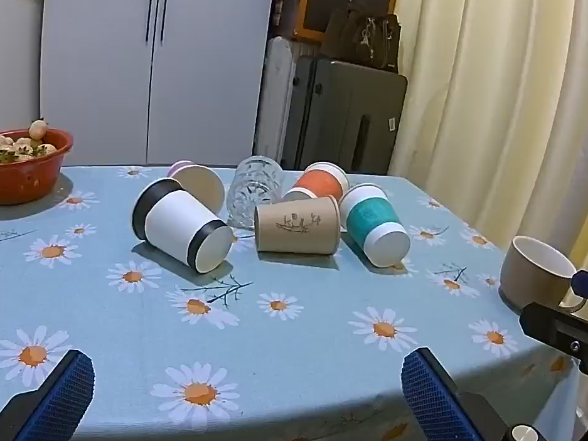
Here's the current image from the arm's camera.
To approach the beige mug at column 536, row 271 from the side facing the brown cup at column 292, row 226, do I come in from the right or left, in the camera view? Answer: Left
If something were placed exactly halfway between the beige mug at column 536, row 271 and the brown cup at column 292, row 226, would it appear to the left of the beige mug at column 536, row 271? Answer: Yes
